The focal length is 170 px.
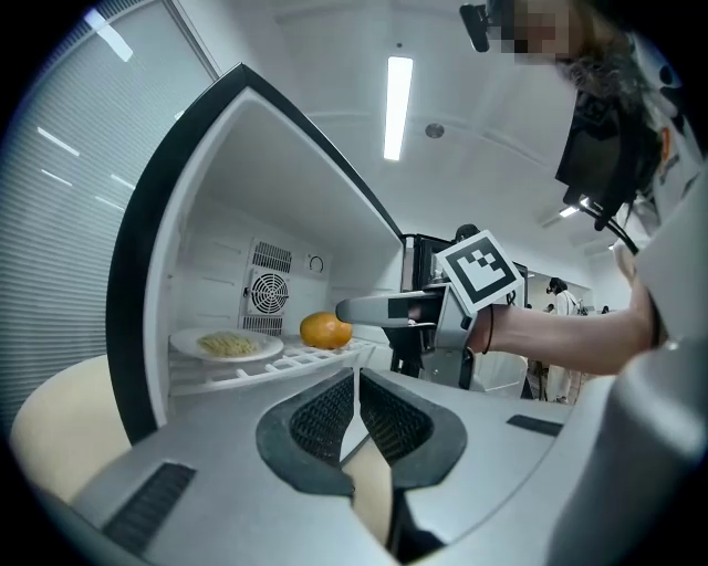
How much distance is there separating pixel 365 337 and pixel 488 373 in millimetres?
349

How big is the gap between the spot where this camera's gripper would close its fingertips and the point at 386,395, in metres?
0.035

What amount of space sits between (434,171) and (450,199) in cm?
53.5

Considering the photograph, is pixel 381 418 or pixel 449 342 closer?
pixel 381 418

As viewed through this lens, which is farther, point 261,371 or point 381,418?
point 261,371

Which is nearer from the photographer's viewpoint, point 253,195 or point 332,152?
point 332,152

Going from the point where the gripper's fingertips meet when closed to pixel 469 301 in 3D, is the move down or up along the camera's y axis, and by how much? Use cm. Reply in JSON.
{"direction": "up", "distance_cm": 3.8}

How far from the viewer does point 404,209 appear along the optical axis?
2.488 m

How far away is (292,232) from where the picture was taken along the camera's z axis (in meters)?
0.336

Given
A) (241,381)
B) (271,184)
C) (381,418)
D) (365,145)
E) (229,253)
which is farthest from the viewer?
(365,145)

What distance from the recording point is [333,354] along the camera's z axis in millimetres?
256

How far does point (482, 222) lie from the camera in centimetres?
226.1

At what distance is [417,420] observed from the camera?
57mm

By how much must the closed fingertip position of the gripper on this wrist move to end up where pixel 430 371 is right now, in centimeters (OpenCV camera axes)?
(6.9, 3.6, 4.0)

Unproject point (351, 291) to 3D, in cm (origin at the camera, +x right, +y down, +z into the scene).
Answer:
(-1.1, 1.9, 41.9)

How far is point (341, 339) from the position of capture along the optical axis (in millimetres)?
273

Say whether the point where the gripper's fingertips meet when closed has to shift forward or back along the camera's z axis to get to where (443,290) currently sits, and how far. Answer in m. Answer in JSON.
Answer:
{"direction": "forward", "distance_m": 0.035}

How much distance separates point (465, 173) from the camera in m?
1.965

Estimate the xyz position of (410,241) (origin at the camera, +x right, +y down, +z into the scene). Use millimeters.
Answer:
(127, -97, 365)

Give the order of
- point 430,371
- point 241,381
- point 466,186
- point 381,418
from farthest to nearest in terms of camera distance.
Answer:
point 466,186 > point 430,371 > point 241,381 > point 381,418

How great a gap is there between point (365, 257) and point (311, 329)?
0.733 ft

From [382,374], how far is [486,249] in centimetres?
14.4

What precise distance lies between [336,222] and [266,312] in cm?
22.1

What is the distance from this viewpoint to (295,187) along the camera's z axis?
194 millimetres

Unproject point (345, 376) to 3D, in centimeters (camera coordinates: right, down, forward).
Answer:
(-0.6, 5.6, 9.4)

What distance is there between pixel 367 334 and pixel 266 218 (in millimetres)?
323

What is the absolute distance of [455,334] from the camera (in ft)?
0.423
